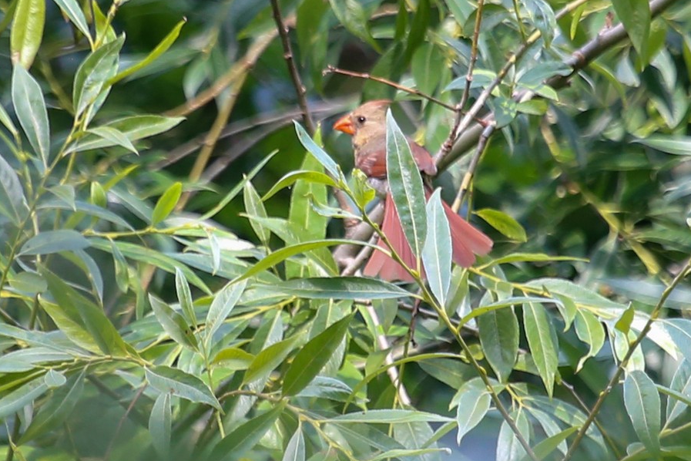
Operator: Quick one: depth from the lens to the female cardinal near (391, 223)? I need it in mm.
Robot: It's about 1398 mm away.
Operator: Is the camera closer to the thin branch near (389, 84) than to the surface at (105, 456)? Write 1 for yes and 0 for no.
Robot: 0
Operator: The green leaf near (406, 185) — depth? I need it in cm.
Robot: It's 98.8 cm away.
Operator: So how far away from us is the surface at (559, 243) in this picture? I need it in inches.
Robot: About 58.9 in from the camera.
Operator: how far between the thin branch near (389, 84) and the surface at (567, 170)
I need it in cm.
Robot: It comes to 29.8 cm.
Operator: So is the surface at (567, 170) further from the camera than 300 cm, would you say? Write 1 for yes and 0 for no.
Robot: 0
